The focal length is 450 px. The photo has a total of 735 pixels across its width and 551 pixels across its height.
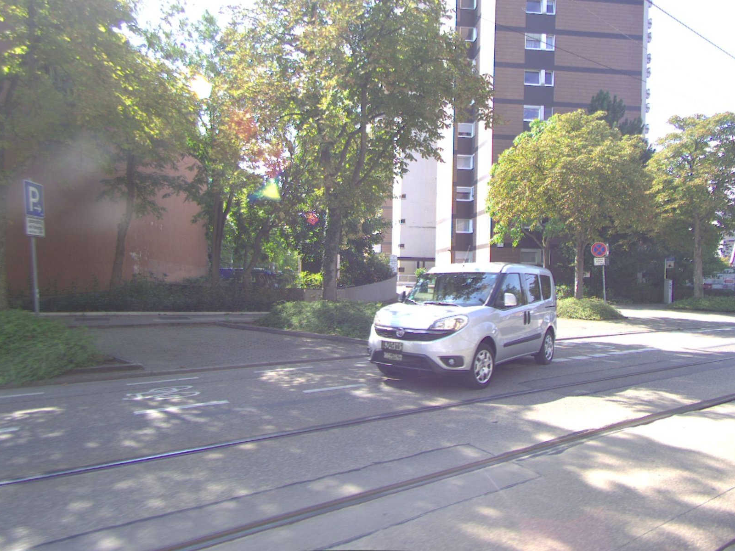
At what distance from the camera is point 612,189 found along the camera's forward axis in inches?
821

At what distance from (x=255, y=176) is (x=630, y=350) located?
1564 centimetres

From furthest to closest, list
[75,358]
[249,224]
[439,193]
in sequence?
[439,193] > [249,224] > [75,358]

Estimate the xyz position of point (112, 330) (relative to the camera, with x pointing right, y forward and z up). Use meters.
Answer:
(-6.21, 10.87, -1.28)

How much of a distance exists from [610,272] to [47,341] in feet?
104

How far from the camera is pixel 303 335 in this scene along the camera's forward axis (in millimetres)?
10886

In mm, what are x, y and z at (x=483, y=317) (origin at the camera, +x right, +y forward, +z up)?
(1656, 6464, -581)

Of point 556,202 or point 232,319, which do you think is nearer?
point 232,319

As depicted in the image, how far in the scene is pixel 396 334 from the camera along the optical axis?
6.54 m

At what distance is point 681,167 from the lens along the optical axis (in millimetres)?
24166

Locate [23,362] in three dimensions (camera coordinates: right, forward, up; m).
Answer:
(-5.02, 6.50, -1.23)

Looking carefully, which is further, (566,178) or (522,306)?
(566,178)

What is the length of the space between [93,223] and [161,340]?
14123mm

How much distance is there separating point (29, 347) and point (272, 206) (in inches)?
538

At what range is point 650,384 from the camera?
6.53m

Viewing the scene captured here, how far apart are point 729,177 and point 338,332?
2480 cm

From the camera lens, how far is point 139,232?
85.1 feet

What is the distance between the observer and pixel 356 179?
513 inches

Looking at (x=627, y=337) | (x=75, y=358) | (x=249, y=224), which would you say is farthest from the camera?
(x=249, y=224)

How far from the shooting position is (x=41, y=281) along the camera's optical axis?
1681 cm

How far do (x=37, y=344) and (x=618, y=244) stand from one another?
1204 inches

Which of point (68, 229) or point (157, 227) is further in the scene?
point (157, 227)

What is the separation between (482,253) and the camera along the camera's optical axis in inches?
1464
